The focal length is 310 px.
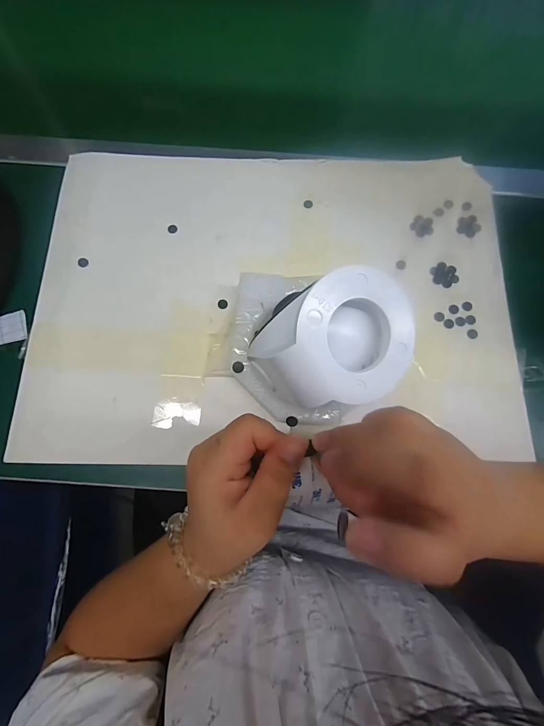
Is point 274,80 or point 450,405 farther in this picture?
point 274,80

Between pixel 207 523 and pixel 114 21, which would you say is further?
pixel 114 21

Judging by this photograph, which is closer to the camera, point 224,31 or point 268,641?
point 268,641

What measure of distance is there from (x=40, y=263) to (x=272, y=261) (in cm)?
25.0

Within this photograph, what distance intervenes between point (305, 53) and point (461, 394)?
43.51 inches

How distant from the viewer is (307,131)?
40.21 inches

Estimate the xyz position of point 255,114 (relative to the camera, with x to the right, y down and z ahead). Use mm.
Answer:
(-53, -801, 1004)

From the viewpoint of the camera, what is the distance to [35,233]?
339 millimetres

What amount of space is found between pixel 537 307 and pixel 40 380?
629 mm

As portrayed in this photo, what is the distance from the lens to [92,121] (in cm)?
84.6

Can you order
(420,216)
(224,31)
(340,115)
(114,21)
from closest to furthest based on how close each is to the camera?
(420,216) < (114,21) < (224,31) < (340,115)

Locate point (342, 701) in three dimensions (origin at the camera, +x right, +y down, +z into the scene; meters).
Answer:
(0.042, 0.202, 0.186)

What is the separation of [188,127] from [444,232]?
988 mm

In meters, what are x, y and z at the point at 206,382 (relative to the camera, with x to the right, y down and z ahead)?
(-0.065, 0.019, 0.308)

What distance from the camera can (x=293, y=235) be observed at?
34.7 cm

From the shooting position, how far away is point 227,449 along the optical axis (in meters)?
0.174

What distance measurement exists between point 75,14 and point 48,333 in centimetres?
90.6

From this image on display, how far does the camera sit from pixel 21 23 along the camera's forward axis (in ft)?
2.183

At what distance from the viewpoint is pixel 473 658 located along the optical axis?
201 mm

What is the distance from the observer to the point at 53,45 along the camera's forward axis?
72.0cm

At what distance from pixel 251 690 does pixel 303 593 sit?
71mm

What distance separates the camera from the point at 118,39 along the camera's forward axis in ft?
2.593

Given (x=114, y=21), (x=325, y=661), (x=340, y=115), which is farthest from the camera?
(x=340, y=115)
